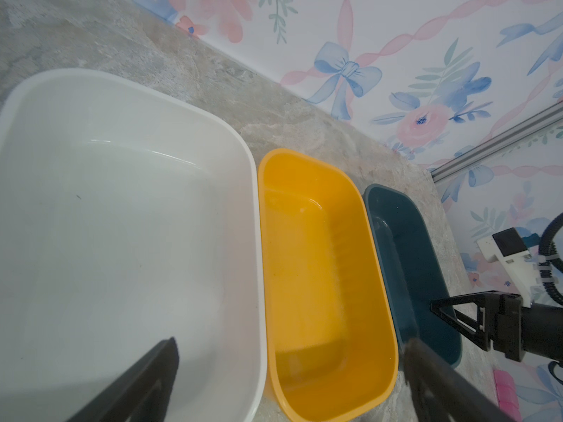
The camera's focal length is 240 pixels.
point (154,301) depth = 0.200 m
more distant: point (38,128) or point (135,177) = point (135,177)
nearest to cam (point (509,197)|point (183,264)) = point (183,264)
